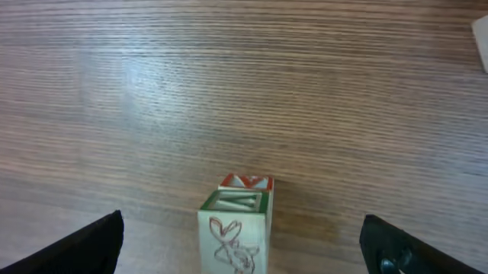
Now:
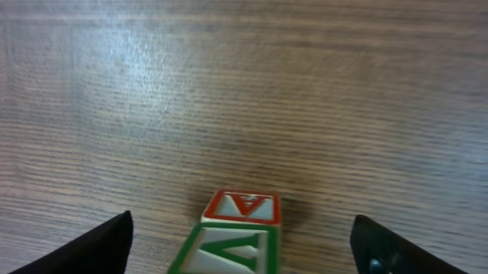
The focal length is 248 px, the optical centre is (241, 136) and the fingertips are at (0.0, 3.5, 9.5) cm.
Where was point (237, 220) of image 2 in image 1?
[243, 188]
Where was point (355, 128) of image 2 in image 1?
[327, 128]
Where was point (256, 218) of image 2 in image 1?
[255, 188]
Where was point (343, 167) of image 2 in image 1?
[318, 156]
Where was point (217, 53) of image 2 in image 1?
[229, 75]
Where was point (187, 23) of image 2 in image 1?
[209, 55]
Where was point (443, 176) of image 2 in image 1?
[391, 163]
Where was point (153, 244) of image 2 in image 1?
[179, 217]
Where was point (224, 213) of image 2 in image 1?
[234, 185]
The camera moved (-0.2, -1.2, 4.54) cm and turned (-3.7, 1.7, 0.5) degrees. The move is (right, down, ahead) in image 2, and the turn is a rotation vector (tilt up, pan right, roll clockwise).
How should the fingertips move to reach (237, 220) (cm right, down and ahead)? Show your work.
In image 1: (243, 188)
Lens distortion: small
Without the rotation = (243, 188) rotated by (3.7, -1.7, -0.5) degrees = (236, 172)
Disparity in y = 172 - 220 = -48 px
Pixels from centre = 172 - 136 = 36 px
Depth = (focal length * move down - pixels from centre * move ahead) / disparity = (248 * (-1.2) - 36 * 4.54) / (-48) = (-297.6 - 163.44) / (-48) = -461.04 / (-48) = 9.6 cm
Right of the camera = (x - centre x) * depth / focal length = (237 - 241) * 9.6 / 248 = -0.2 cm
Down from the camera = (y - centre y) * depth / focal length = (220 - 136) * 9.6 / 248 = 3.3 cm
From the fingertips = (right, down, depth) - fingertips = (-0.2, 3.3, 9.6) - (0.0, 3.5, 9.5) = (-0.2, -0.2, 0.1) cm
If I closed now, would that point be between the fingertips? yes
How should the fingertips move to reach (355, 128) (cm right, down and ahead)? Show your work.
In image 1: (327, 128)
Lens distortion: small
Without the rotation = (327, 128) rotated by (3.7, -1.7, -0.5) degrees = (319, 111)
Disparity in x = 319 - 355 = -36 px
Pixels from centre = 319 - 241 = 78 px
Depth = (focal length * move right - pixels from centre * move ahead) / disparity = (248 * (-0.2) - 78 * 4.54) / (-36) = (-49.6 - 354.12) / (-36) = -403.72 / (-36) = 11.2 cm
Right of the camera = (x - centre x) * depth / focal length = (355 - 241) * 11.2 / 248 = 5.1 cm
Down from the camera = (y - centre y) * depth / focal length = (128 - 136) * 11.2 / 248 = -0.4 cm
From the fingertips = (right, down, depth) - fingertips = (5.1, -0.4, 11.2) - (0.0, 3.5, 9.5) = (5.1, -3.9, 1.7) cm
If I closed now, would that point be between the fingertips? no
